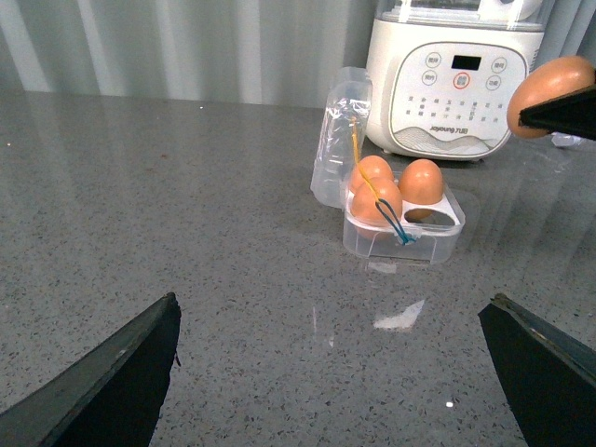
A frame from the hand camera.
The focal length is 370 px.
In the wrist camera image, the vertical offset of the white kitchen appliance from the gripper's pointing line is 21 mm up.
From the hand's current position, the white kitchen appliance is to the right.
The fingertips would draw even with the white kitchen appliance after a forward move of 387 mm.
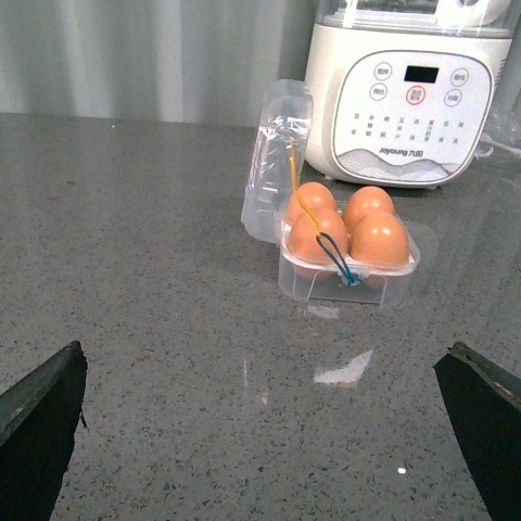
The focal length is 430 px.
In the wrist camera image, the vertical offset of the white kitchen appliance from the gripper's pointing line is 23 mm up.
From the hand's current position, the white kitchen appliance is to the right.
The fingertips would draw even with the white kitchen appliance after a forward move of 385 mm.
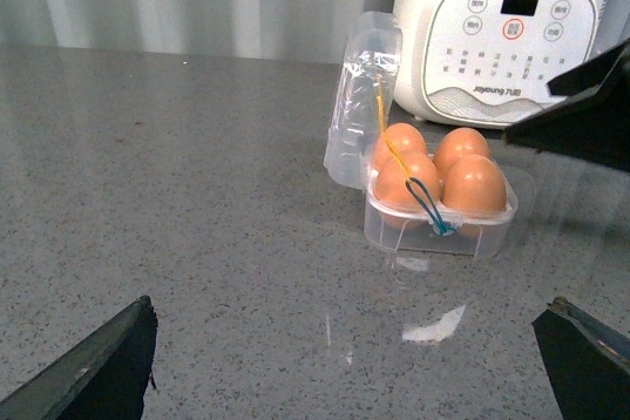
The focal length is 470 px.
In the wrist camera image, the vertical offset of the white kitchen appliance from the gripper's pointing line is 23 mm up.
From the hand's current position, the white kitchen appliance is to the right.
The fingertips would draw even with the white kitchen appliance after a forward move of 386 mm.
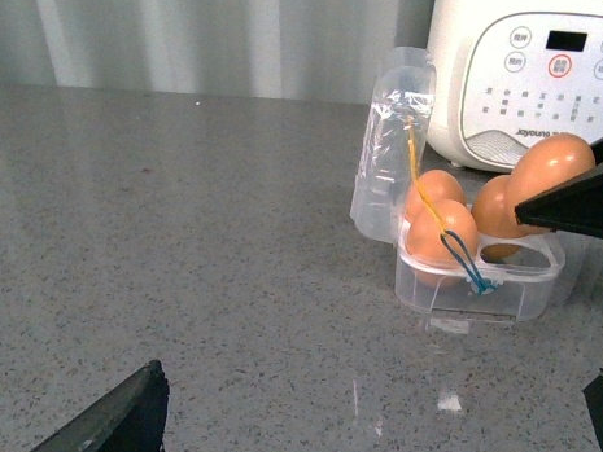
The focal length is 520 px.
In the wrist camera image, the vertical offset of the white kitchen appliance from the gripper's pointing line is 10 mm up.
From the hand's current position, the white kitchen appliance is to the right.
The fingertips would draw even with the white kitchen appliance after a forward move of 387 mm.
